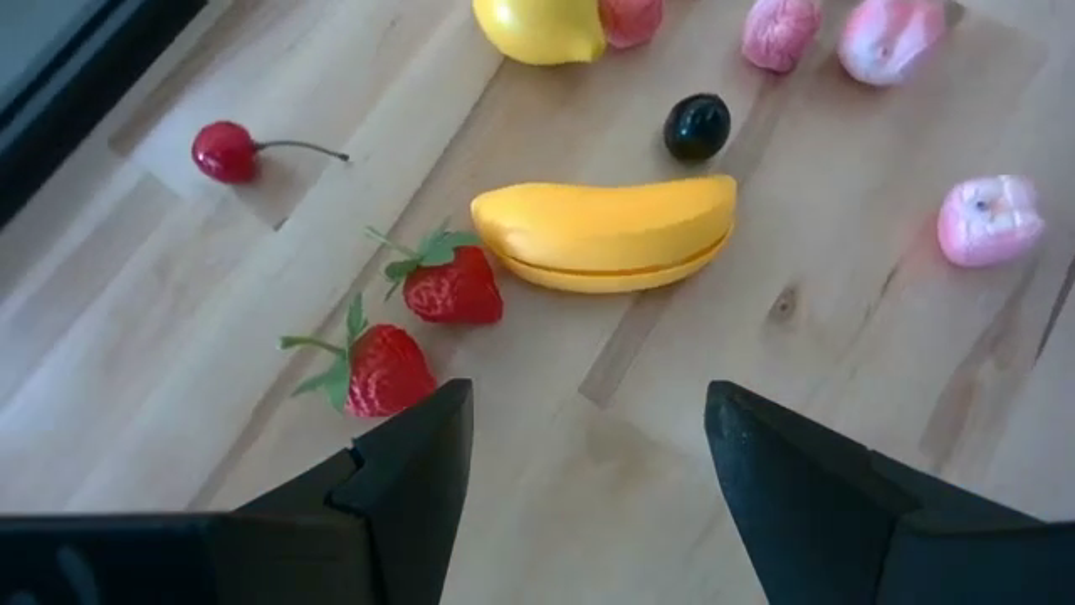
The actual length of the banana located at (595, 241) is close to 85 mm.
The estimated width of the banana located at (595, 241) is 34 mm.
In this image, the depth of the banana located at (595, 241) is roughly 176 mm.
